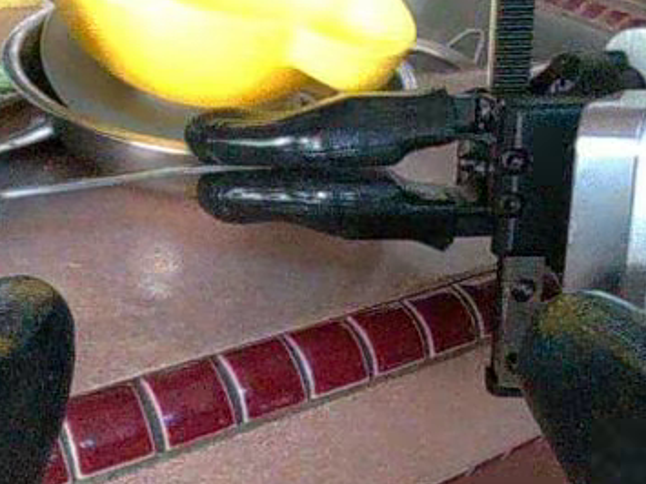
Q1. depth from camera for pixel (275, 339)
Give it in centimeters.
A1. Its depth is about 18.5 centimeters.

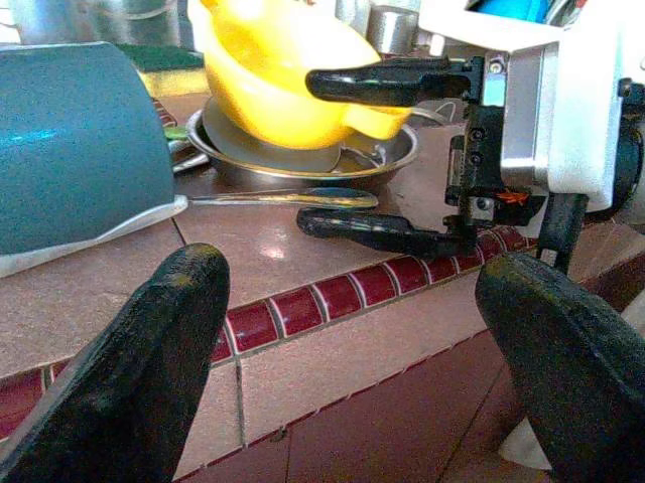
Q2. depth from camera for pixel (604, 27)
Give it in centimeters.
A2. Its depth is about 12.0 centimeters.

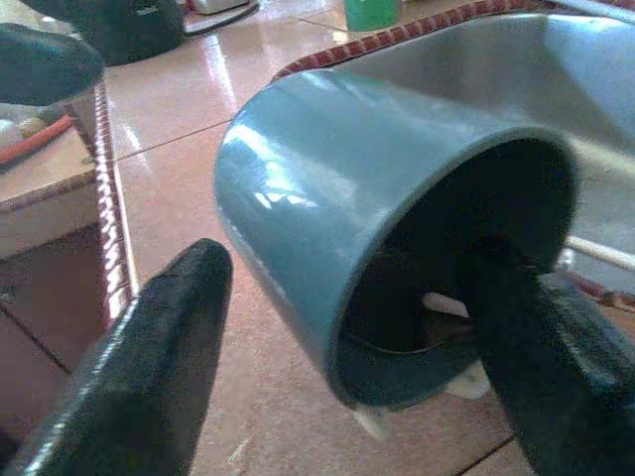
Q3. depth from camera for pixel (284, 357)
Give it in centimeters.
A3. Its depth is about 14.0 centimeters.

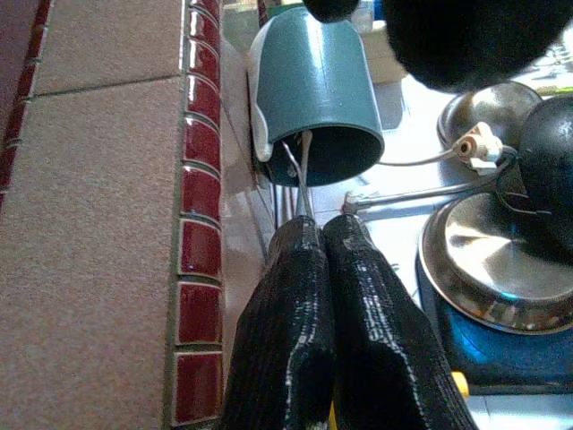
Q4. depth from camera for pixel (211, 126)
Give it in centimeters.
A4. Its depth is about 14.8 centimeters.

